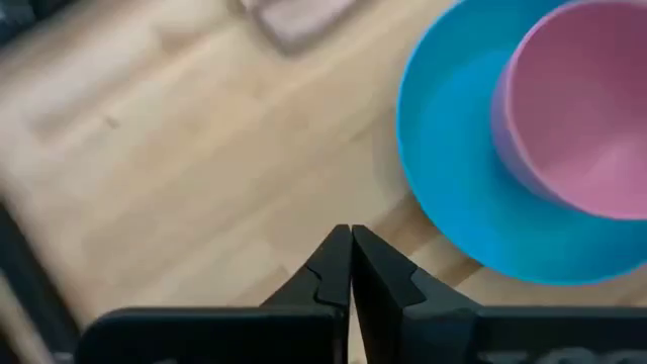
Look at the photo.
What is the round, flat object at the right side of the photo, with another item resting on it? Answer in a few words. a blue plate
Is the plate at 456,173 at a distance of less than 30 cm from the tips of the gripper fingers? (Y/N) Y
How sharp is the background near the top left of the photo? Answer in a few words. blurry and out of focus
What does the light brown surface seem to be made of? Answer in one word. wood
